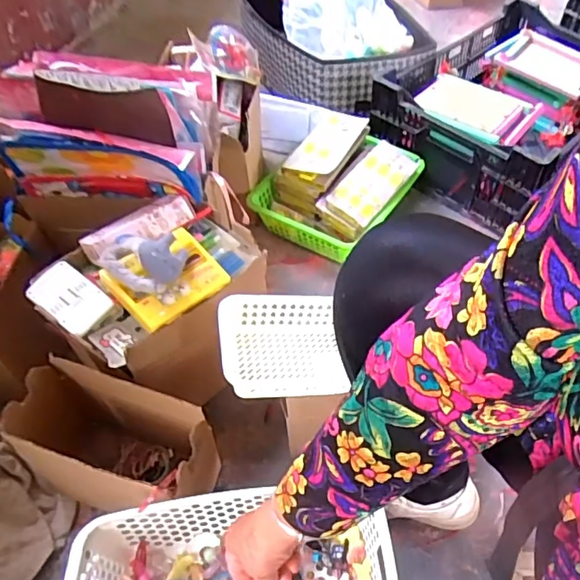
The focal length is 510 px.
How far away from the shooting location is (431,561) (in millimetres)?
624

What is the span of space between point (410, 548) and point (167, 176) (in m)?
0.593

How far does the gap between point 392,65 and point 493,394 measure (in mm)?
1057

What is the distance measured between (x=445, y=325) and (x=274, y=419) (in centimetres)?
54.9

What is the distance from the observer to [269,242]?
1.052 m

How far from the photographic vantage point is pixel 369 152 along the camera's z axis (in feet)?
3.426

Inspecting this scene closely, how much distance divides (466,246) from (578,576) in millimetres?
241

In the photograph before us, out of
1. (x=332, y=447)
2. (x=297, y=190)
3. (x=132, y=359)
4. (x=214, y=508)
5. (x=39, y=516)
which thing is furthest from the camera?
(x=297, y=190)

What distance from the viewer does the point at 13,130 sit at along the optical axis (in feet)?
2.352

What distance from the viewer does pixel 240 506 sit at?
530 millimetres

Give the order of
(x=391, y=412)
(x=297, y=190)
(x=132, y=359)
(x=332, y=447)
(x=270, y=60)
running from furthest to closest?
1. (x=270, y=60)
2. (x=297, y=190)
3. (x=132, y=359)
4. (x=332, y=447)
5. (x=391, y=412)

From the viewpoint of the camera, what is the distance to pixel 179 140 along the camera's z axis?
0.797m

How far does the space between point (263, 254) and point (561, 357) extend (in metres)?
0.510

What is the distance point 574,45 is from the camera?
1.259 meters

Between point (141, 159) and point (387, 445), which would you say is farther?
point (141, 159)

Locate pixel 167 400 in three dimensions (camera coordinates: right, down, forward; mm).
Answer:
(-132, 132, 619)

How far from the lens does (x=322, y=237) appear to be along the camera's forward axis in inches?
37.58

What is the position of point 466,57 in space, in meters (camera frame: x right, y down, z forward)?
(0.455, -0.569, 1.303)

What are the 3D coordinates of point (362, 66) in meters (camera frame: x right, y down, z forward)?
(0.173, -0.465, 1.161)

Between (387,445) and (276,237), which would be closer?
(387,445)

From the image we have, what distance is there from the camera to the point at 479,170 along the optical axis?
1018 millimetres

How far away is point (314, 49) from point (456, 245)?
3.546 ft

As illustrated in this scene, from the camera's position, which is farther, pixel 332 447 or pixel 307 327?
pixel 307 327
